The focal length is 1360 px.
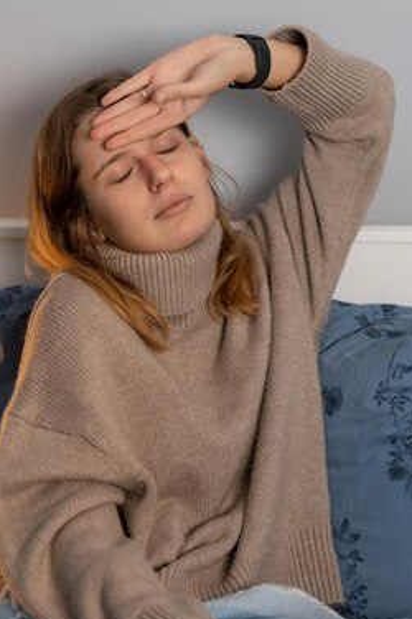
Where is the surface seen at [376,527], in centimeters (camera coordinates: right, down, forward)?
(18, 23, 145)

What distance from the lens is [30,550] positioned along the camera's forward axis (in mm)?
1291

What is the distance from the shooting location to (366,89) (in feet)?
4.98

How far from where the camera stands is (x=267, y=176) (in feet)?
5.67

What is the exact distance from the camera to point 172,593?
1.23 m

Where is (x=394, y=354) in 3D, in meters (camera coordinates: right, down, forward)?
(0.20, 0.05, 1.49)

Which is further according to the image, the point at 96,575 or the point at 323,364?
the point at 323,364

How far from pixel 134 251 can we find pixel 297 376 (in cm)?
23

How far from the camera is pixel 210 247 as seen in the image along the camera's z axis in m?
1.44

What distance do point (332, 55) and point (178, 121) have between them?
0.21 metres

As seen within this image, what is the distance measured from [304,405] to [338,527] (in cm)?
14

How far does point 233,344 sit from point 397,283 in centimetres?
29

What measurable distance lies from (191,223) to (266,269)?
164 mm

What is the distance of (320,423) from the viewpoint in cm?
149

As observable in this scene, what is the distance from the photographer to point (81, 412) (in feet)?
4.43

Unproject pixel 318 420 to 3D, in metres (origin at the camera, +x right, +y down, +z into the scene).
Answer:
(0.12, 0.12, 1.49)

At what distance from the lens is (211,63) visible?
146 cm

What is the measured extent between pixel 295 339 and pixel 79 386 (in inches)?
10.5

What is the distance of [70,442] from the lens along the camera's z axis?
1.34 meters

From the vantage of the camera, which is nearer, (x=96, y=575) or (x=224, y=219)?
(x=96, y=575)
